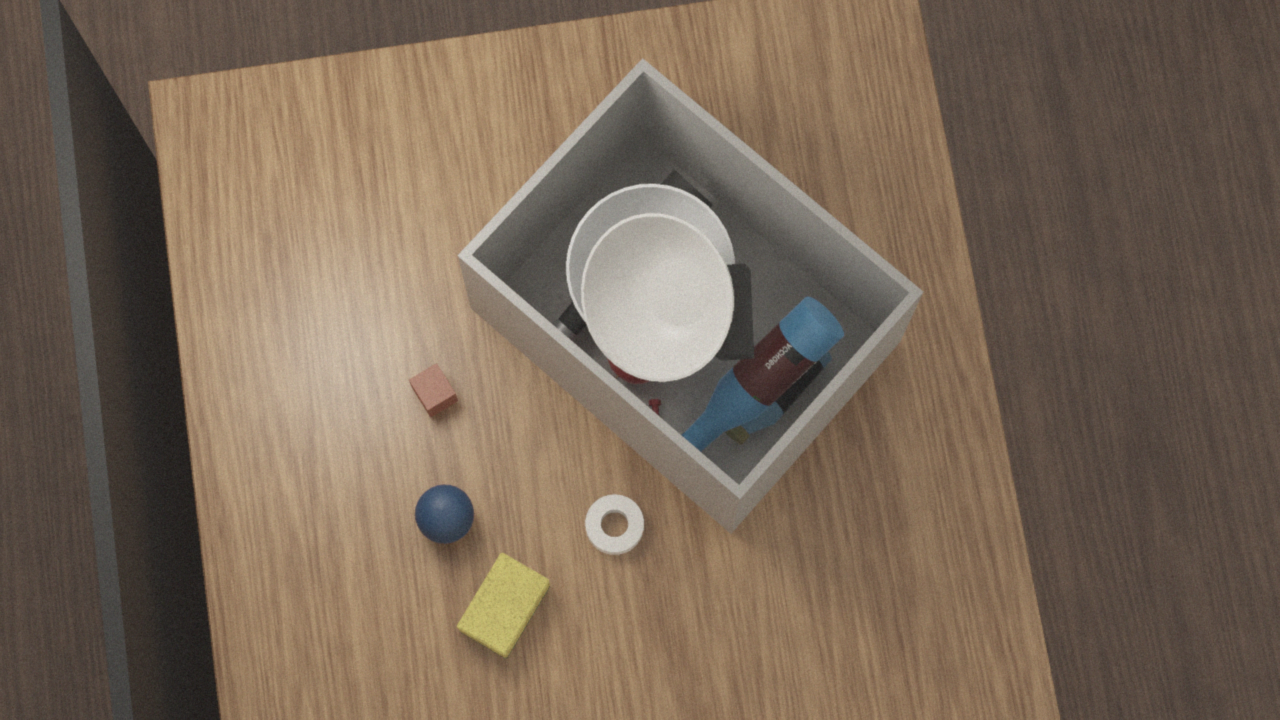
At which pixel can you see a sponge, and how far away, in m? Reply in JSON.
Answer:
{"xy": [503, 605], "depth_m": 2.622}

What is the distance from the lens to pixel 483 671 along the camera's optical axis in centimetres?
264.2

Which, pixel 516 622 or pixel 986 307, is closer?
pixel 516 622

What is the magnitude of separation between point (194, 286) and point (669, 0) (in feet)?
3.884

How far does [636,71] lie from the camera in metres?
2.578

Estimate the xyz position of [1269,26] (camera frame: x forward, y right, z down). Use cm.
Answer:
(366.7, 97.9, -51.9)

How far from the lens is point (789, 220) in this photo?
103.50 inches

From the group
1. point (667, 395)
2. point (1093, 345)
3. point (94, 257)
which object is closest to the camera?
point (94, 257)

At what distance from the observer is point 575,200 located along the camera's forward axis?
2.742 metres

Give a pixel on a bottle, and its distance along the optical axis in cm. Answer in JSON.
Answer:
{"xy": [767, 371], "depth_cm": 258.8}

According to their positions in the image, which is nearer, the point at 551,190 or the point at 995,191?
the point at 551,190

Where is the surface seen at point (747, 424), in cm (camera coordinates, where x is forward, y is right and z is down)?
(266.6, 12.2, 7.3)

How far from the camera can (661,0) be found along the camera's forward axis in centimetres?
367.2

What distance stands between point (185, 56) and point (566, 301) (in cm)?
116.6

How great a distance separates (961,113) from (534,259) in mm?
1105

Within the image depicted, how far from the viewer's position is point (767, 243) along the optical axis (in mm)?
2759

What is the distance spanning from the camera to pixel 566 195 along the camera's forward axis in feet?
8.822

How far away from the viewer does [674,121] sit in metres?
2.645

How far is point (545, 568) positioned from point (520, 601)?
0.062 meters
